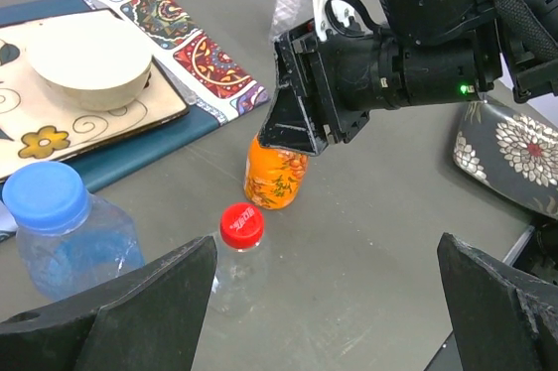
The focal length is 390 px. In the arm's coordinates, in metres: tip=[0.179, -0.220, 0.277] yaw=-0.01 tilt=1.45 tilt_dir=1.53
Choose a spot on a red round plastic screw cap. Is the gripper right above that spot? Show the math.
Red round plastic screw cap: pixel (240, 225)
Spot straight below the gripper: (253, 363)
Offset right in the image ~ -0.032 m
Offset up in the image ~ 0.060 m
Image right, in the arm's axes = (cos(yaw), sin(yaw)) = (cos(-0.01), sin(-0.01)) = (1.000, -0.010)
Image up, in the arm's axes = (-sin(yaw), cos(yaw)) = (0.010, 1.000)
Move = offset right * image right + offset up * image up = -0.032 * (1.000, -0.010) + 0.060 * (0.010, 1.000) = (-0.031, 0.060) m
Target = tip + move = (0.179, -0.220) + (-0.031, 0.060) = (0.148, -0.160) m
Length of the move = sqrt((-0.031)**2 + 0.060**2) = 0.068 m
Lined up (within 0.02 m)? 0.068 >= 0.02, so no
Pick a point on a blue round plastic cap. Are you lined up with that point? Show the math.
Blue round plastic cap: pixel (45, 197)
Spot straight below the gripper: (253, 363)
Offset right in the image ~ -0.121 m
Offset up in the image ~ 0.029 m
Image right, in the arm's axes = (cos(yaw), sin(yaw)) = (cos(-0.01), sin(-0.01)) = (1.000, -0.010)
Image up, in the arm's axes = (-sin(yaw), cos(yaw)) = (0.010, 1.000)
Move = offset right * image right + offset up * image up = -0.121 * (1.000, -0.010) + 0.029 * (0.010, 1.000) = (-0.121, 0.030) m
Target = tip + move = (0.179, -0.220) + (-0.121, 0.030) = (0.058, -0.190) m
Length of the move = sqrt((-0.121)**2 + 0.030**2) = 0.125 m
Lined up (within 0.02 m)? 0.125 >= 0.02, so no
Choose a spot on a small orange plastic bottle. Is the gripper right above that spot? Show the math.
Small orange plastic bottle: pixel (275, 178)
Spot straight below the gripper: (253, 363)
Offset right in the image ~ -0.002 m
Offset up in the image ~ 0.168 m
Image right, in the arm's axes = (cos(yaw), sin(yaw)) = (cos(-0.01), sin(-0.01)) = (1.000, -0.010)
Image up, in the arm's axes = (-sin(yaw), cos(yaw)) = (0.010, 1.000)
Move = offset right * image right + offset up * image up = -0.002 * (1.000, -0.010) + 0.168 * (0.010, 1.000) = (0.000, 0.168) m
Target = tip + move = (0.179, -0.220) + (0.000, 0.168) = (0.179, -0.052) m
Length of the move = sqrt(0.000**2 + 0.168**2) = 0.168 m
Lined up (within 0.02 m)? 0.168 >= 0.02, so no
